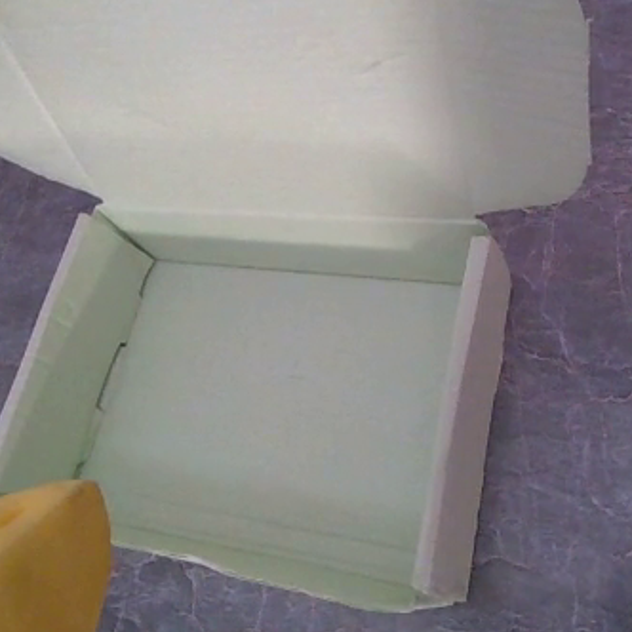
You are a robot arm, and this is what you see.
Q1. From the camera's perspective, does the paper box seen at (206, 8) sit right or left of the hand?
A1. left

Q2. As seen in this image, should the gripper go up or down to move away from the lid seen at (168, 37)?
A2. down

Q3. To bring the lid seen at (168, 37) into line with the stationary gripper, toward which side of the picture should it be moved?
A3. right

